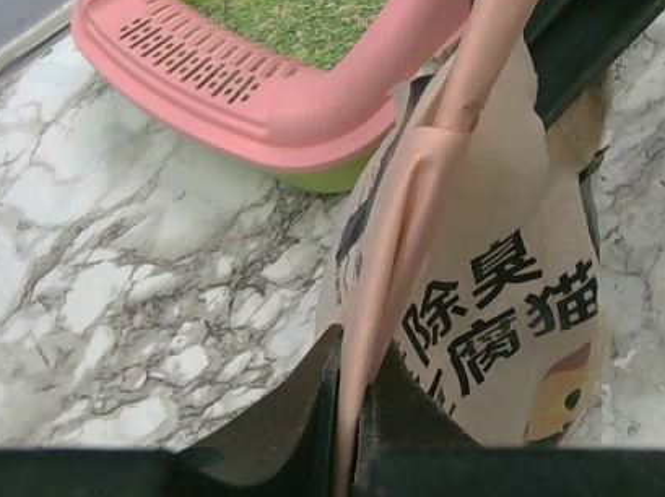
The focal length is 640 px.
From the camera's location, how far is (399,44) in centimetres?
35.2

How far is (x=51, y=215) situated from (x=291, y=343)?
0.230m

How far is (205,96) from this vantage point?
0.384 metres

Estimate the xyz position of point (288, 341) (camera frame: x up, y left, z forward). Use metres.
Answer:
(-0.059, 0.027, 0.405)

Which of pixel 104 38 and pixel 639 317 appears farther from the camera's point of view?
pixel 104 38

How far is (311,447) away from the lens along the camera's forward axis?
81 millimetres

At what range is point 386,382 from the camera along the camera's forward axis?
0.103 meters

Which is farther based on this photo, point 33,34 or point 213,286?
point 33,34

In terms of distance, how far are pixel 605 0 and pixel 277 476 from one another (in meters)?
0.190

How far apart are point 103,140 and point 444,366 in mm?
425

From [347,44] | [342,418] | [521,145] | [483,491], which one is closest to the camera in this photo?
[483,491]

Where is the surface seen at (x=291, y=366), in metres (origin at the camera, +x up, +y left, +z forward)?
(-0.073, 0.024, 0.397)

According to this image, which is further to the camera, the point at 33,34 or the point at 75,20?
the point at 33,34

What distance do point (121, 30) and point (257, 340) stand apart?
22.4 cm

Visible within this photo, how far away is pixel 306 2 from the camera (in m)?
0.522

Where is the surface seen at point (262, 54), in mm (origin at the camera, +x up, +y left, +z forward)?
(120, 42, 400)

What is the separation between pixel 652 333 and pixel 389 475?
36.3 centimetres

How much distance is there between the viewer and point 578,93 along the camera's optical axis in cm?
19.7

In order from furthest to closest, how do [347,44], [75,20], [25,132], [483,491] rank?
[25,132] > [347,44] > [75,20] > [483,491]

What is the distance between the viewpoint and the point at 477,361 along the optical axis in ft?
0.613

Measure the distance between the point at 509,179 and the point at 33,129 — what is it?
50.2 cm

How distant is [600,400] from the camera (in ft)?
1.110

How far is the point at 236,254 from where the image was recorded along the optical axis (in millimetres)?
443
